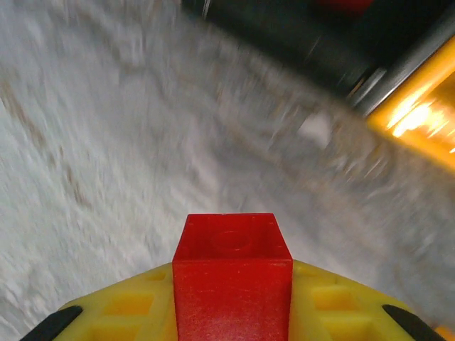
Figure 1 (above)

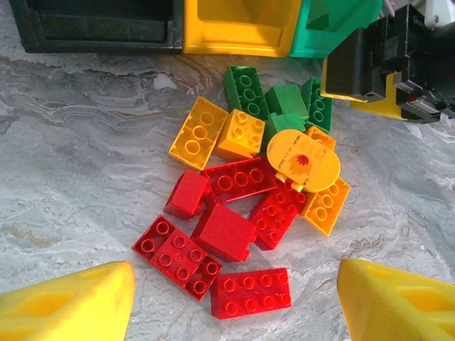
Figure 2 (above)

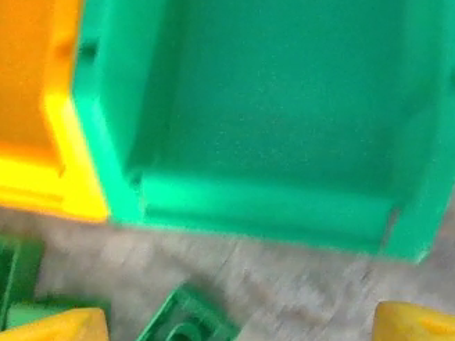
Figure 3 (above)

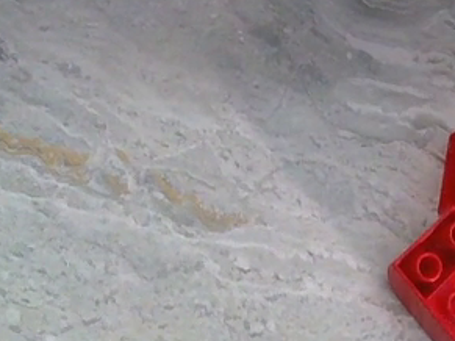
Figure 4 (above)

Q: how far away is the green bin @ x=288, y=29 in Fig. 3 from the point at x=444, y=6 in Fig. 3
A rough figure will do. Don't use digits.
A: four inches
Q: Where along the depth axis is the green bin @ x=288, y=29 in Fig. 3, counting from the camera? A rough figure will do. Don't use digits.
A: nine inches
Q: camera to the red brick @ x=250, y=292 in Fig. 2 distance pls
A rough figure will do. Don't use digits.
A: nine inches
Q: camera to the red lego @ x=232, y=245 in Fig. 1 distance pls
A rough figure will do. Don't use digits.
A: three inches
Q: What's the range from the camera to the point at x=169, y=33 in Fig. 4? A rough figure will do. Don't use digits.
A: nine inches
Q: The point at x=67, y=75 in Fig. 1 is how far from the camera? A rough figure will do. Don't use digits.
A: seven inches
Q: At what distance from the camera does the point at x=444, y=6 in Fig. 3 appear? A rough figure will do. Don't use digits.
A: six inches
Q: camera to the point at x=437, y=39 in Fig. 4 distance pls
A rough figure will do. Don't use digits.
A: nine inches
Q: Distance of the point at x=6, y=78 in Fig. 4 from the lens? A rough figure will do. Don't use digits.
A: eight inches
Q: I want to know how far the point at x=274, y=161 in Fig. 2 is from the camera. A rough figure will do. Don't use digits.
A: nine inches
